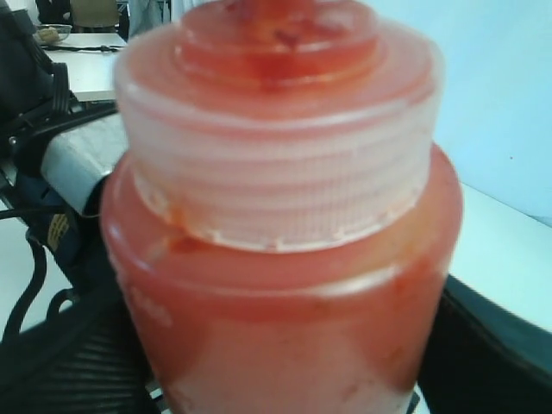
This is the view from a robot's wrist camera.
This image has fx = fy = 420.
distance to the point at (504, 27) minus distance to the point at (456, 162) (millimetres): -117
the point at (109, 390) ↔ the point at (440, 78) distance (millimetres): 631
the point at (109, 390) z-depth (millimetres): 84
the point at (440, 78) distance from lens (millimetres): 618
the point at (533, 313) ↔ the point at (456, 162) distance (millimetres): 287
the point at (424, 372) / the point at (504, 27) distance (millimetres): 537
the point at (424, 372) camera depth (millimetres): 96
